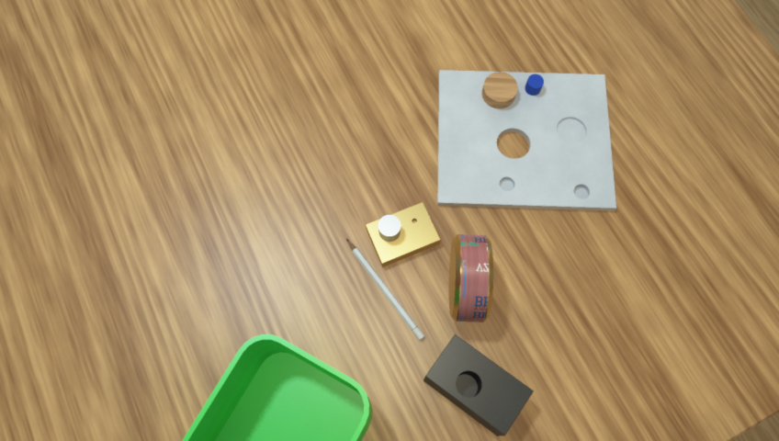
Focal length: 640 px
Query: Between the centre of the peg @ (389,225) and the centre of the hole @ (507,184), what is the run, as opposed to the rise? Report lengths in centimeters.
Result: ~14.0 cm
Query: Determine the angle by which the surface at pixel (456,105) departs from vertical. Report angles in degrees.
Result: ~90 deg
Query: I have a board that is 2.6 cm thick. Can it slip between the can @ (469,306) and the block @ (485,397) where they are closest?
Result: no
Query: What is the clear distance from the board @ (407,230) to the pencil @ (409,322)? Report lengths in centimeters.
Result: ~0.9 cm
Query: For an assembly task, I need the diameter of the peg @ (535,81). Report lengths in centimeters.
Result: ~1.9 cm
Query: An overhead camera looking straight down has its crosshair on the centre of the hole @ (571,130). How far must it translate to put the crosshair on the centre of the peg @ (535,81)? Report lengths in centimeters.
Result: ~6.7 cm
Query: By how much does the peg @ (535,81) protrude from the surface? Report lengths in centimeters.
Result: ~1.6 cm
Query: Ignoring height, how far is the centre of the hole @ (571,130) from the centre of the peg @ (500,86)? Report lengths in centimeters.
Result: ~9.2 cm
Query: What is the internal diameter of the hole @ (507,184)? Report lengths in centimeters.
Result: ~1.7 cm
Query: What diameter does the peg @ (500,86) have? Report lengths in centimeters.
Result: ~3.9 cm
